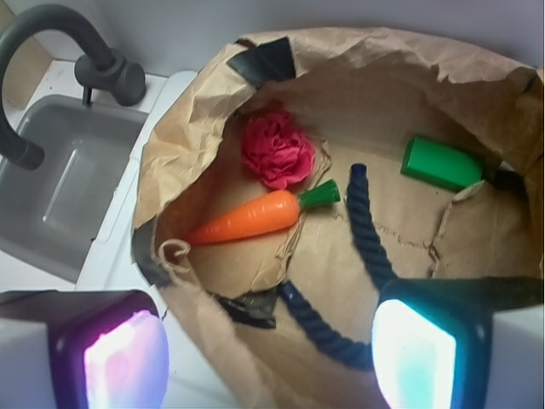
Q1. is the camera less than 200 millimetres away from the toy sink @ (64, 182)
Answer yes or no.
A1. No.

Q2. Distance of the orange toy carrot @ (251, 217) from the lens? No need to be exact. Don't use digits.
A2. Two hundred ten millimetres.

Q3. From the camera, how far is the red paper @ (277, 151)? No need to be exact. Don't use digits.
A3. Two hundred two millimetres.

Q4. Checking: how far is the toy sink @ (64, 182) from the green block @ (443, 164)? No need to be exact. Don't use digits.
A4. Four hundred seven millimetres.

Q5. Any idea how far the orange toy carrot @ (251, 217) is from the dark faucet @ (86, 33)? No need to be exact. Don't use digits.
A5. Two hundred thirteen millimetres.

